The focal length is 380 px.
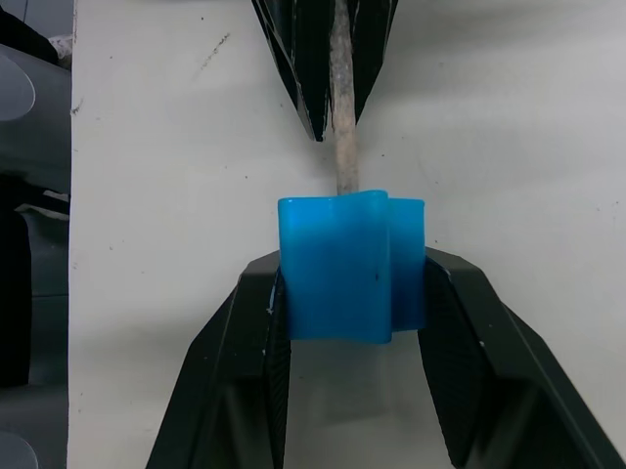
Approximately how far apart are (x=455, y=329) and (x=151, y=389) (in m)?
0.072

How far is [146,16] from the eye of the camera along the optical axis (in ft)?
0.396

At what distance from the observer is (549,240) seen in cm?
10.7

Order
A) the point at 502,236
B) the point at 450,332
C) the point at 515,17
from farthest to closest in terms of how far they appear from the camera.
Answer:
the point at 515,17 → the point at 502,236 → the point at 450,332

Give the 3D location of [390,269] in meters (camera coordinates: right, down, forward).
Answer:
(0.016, 0.008, 0.080)

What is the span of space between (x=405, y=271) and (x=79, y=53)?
11.6 centimetres

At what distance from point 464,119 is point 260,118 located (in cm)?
6.2

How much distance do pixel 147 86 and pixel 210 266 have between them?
59 millimetres

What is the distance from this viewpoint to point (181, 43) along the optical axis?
0.389 ft

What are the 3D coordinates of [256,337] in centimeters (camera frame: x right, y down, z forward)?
(-0.9, 1.8, 6.3)

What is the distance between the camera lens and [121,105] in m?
0.112

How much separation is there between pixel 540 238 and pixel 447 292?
0.054m

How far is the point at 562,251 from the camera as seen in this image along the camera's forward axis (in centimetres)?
10.7

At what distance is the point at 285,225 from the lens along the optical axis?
79 millimetres

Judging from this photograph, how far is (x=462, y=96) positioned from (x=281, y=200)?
0.246ft

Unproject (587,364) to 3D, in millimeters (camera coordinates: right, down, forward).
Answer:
(72, 35, 98)

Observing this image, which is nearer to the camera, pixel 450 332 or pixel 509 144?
pixel 450 332

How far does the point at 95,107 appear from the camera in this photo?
11.1cm

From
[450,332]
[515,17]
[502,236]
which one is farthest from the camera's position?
[515,17]

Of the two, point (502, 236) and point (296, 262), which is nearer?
point (296, 262)

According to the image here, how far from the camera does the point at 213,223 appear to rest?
104 millimetres

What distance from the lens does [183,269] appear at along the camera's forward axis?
100 mm

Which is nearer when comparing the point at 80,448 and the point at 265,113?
the point at 80,448
